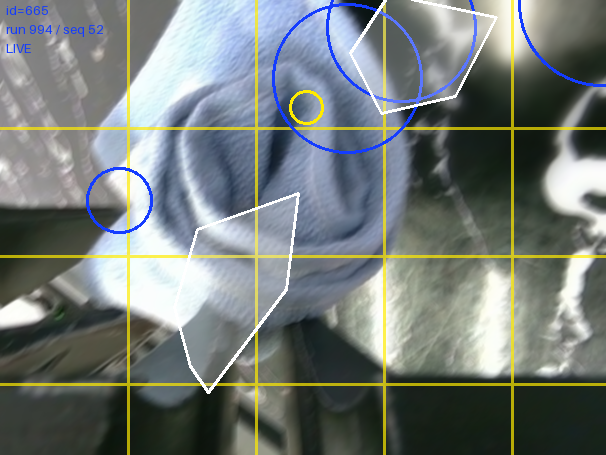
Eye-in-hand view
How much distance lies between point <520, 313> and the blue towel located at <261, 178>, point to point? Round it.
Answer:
8 cm.
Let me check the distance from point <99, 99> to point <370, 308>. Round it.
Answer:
16 cm.
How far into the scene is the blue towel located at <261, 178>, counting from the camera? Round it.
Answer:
11 cm.
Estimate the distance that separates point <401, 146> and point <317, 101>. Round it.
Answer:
2 cm.
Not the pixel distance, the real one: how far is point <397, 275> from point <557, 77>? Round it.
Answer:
8 cm.
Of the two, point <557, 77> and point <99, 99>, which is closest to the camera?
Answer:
Point <557, 77>.
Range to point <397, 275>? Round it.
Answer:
16 cm.
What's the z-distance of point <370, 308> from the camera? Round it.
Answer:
18 cm.
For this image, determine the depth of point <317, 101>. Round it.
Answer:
11 cm.
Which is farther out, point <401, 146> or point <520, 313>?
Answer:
Point <520, 313>.
